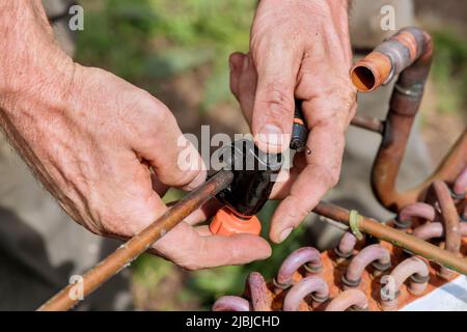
Operator: Would the copper pipe end go between two walls 0.042 m apart? Reply YES or NO.
Robot: YES
Operator: Roughly how long would you say the orange knob on cutter is? Roughly is fine.
Robot: 0.03 m
Operator: Would you mind estimating how wide the copper pipe located at [139, 242] is? Roughly is fine.
Robot: 0.01 m
